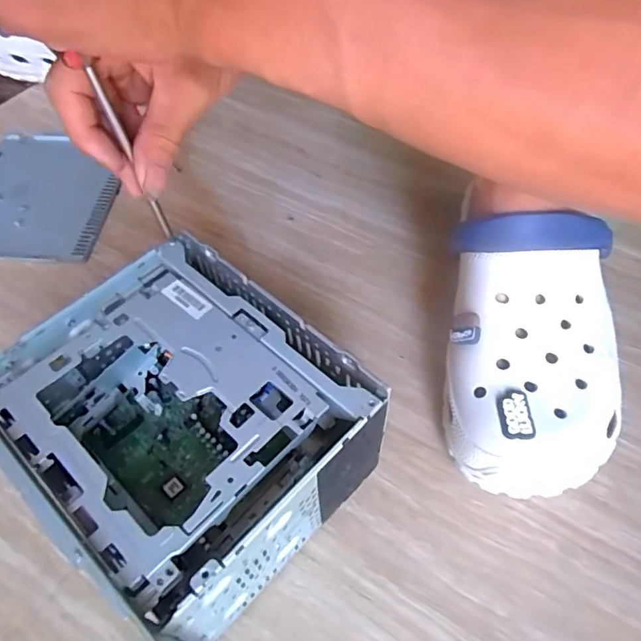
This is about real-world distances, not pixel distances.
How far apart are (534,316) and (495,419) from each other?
0.234ft

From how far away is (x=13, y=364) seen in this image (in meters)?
0.308

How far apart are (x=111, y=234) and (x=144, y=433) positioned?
8.67 inches

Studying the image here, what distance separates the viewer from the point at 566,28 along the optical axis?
0.159 metres

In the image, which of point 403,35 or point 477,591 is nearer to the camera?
point 403,35

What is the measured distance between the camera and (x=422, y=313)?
42.0 centimetres

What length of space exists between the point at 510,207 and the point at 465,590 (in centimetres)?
23.2

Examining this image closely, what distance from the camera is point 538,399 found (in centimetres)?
31.9

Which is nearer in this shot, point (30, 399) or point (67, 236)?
point (30, 399)

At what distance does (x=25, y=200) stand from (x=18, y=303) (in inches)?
5.18

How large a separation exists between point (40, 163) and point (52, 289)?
0.608ft

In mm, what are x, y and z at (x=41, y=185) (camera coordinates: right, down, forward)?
(-284, -138, 542)

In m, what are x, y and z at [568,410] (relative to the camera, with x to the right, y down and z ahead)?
(0.153, 0.056, 0.316)

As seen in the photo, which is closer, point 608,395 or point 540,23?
point 540,23

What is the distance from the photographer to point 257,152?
1.815 feet

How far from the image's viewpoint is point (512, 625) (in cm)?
29.6

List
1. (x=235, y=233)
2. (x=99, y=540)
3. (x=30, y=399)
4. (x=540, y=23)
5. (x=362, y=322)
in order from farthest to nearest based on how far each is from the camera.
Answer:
(x=235, y=233), (x=362, y=322), (x=30, y=399), (x=99, y=540), (x=540, y=23)

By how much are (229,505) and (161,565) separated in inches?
1.49

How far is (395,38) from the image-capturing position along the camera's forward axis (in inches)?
7.03

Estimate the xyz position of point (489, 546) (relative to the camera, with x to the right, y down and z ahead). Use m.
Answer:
(0.107, 0.143, 0.323)

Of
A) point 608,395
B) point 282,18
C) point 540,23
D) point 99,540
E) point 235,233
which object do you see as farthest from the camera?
point 235,233

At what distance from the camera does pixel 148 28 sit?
0.207m

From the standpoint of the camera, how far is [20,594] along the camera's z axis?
32.2 cm
